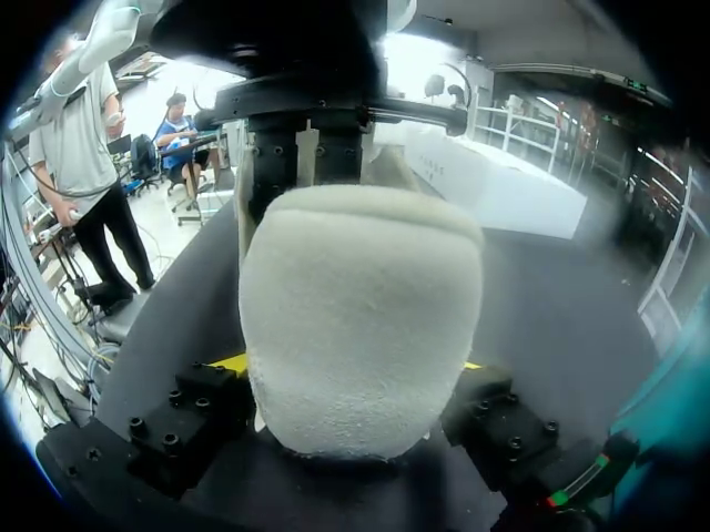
depth from camera for point (271,284)
(in inches) Tell me briefly.
Point (271,284) lies at roughly 2.1 inches from the camera.
dist point (254,440) to point (271,284)? (in inches) Tell me briefly.
From point (254,440) to point (271,284) it is 3.9 inches.
Point (489,292) is it farther from camera than point (411,101)? (yes/no)
yes
Which one's nearer, point (457,112) or point (266,308)? Tell me briefly.
Comparing how far point (457,112) and point (266,308) are from the camera, the nearer is point (266,308).
How far into the scene is point (254,440), counting from the camera? (in inches) Tell me briefly.
Looking through the camera, point (254,440) is about 3.6 inches away.
Depth estimate for point (192,274), please. (in inches) Tell me briefly.
The distance between the lens and point (192,274) is 7.5 inches.
Tell me the distance between point (192,274) and point (266,308). (in inches) Tell me briefly.
Taking depth into account, point (192,274) and point (266,308) are 7.4 inches apart.
